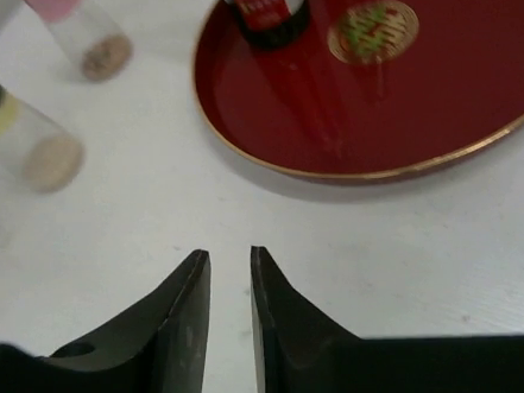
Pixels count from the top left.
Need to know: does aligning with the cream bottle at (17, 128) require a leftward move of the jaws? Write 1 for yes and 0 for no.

1

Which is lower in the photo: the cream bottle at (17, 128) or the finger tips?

the finger tips

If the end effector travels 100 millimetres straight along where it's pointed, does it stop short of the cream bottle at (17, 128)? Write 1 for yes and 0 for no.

1

